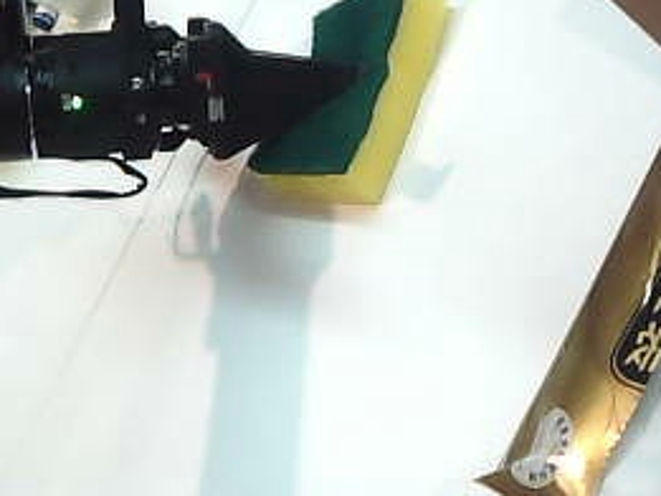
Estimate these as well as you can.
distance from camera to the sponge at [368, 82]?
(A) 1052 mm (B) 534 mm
B
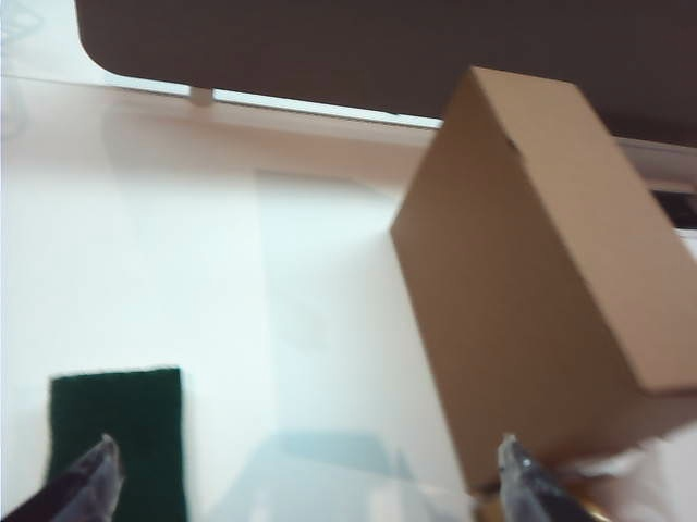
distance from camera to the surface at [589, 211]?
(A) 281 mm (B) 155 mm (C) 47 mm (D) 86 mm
A
